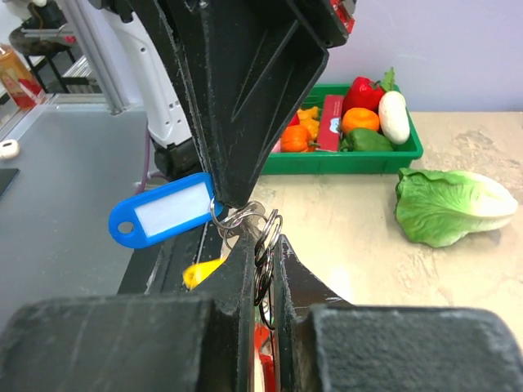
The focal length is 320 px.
Quick one: depth of the blue tag @ (163, 211)? (in centimetres) Tell me briefly.
=> About 13.0 centimeters.
Whats the length of the blue tag @ (163, 211)
(in centimetres) Answer in a sentence.
=> I'd say 4.3 centimeters.
